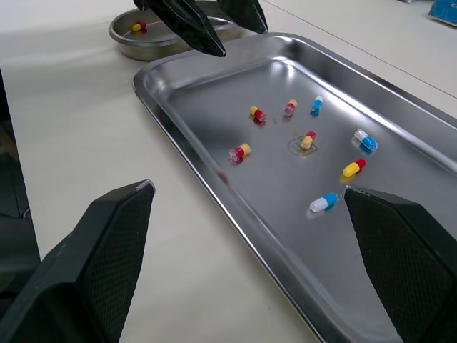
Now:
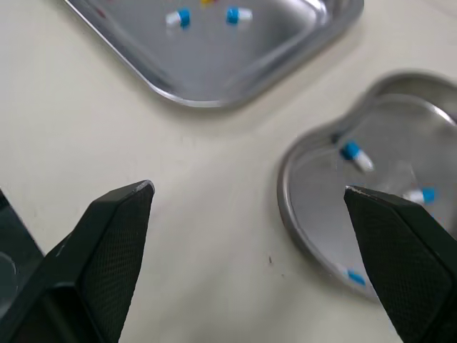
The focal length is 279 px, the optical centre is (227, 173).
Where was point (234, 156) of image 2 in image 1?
out of view
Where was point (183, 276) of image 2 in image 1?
out of view
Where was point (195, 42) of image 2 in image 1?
[343, 236]
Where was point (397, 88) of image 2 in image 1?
out of view
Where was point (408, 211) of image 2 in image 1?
on the gripper
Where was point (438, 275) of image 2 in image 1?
on the gripper
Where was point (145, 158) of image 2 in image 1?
out of view
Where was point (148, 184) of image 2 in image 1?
on the gripper
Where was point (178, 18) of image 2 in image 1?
[321, 203]
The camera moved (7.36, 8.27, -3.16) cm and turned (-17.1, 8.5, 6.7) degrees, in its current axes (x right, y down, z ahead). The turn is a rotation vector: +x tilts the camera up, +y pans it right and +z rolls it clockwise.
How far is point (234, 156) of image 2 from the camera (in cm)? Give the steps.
Same point in image 1: out of view, so can't triangulate
Estimated depth ≈ 17.9 cm
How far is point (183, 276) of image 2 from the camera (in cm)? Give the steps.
Same point in image 1: out of view, so can't triangulate
Estimated depth ≈ 14.5 cm
